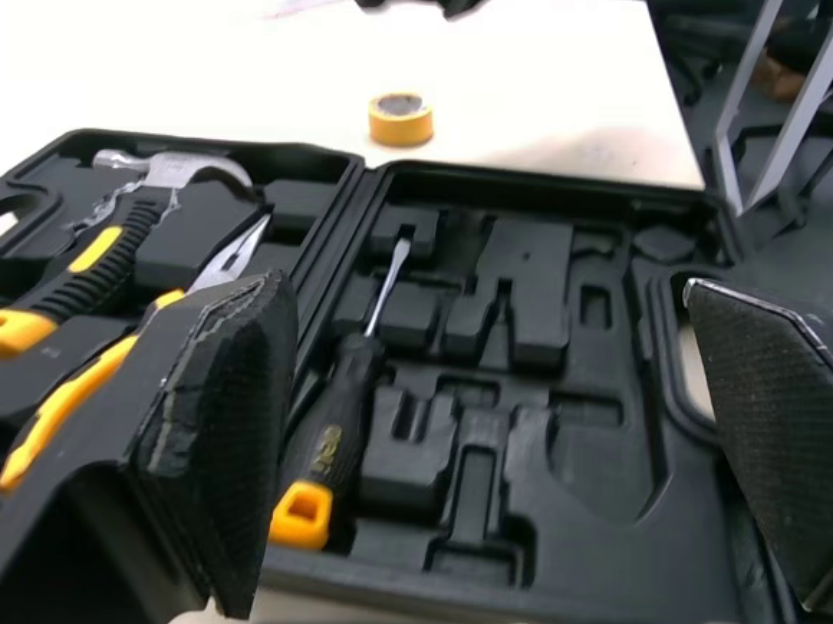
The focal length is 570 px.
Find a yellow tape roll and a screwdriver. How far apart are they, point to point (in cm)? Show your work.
Yellow tape roll: at (401, 118), depth ≈ 38.9 cm
Screwdriver: at (336, 433), depth ≈ 19.1 cm
Offset across the image ≈ 18.2 cm
Depth offset = 38.9 − 19.1 = 19.8 cm
Distance = √(offset across the image² + depth offset²) = √(18.2² + 19.8²) = 26.9 cm
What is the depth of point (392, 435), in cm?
19.8
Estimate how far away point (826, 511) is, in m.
0.066
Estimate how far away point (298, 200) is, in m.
0.302
